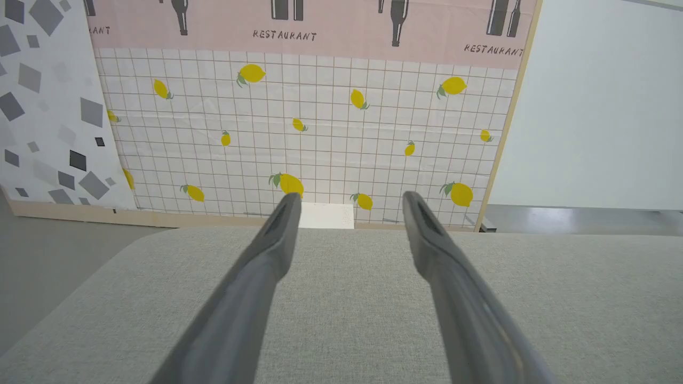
The point at (570, 362) — depth?
20.6 centimeters
The point at (163, 139) — depth?
83.4 centimeters
The point at (609, 181) — depth?
107.9 centimeters
The point at (63, 306) — depth?
26.5 centimeters
The point at (224, 95) — depth?
77.8 centimeters
